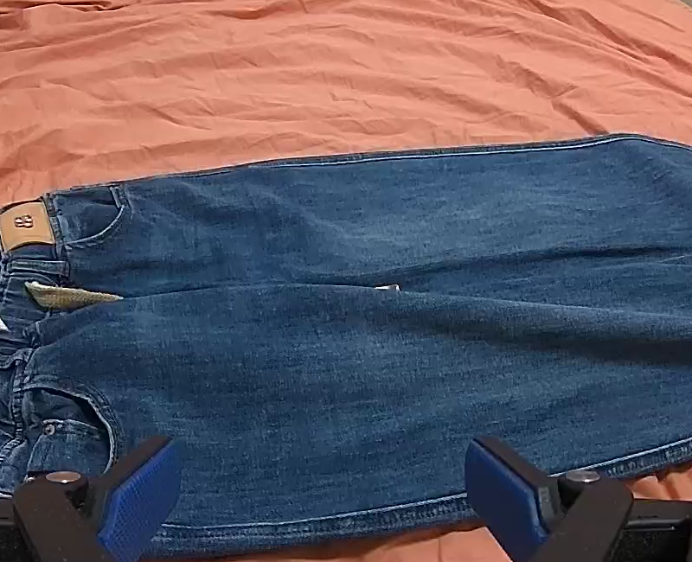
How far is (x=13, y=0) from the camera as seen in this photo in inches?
39.29

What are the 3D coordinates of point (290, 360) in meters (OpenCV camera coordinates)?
(-0.035, 0.049, 0.400)

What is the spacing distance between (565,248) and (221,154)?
0.344 m

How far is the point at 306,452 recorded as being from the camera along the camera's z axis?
14.70 inches

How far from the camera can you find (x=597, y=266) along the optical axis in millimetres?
511

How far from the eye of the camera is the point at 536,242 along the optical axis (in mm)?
538

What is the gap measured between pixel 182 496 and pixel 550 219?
39.6cm

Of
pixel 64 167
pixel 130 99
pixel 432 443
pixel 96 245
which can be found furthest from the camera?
pixel 130 99

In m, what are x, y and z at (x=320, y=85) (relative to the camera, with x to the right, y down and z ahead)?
(-0.030, -0.238, 0.759)

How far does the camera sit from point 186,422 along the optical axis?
377 millimetres

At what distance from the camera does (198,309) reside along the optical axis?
16.39 inches

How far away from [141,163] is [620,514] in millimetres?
604

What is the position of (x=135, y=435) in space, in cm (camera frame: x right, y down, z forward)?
(-12.5, 9.2, 36.1)

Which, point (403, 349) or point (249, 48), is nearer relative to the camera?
point (403, 349)

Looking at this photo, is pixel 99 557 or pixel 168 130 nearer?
pixel 99 557

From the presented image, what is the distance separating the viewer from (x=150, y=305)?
1.354 ft

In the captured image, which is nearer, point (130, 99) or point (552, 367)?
point (552, 367)

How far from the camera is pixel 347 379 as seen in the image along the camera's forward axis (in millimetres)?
403

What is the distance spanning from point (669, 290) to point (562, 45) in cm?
53.2

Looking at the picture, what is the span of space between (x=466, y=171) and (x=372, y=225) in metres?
0.131

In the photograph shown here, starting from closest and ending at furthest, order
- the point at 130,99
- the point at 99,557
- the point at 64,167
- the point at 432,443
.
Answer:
the point at 99,557 < the point at 432,443 < the point at 64,167 < the point at 130,99

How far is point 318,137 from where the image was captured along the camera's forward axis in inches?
26.04

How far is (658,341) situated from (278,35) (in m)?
0.704
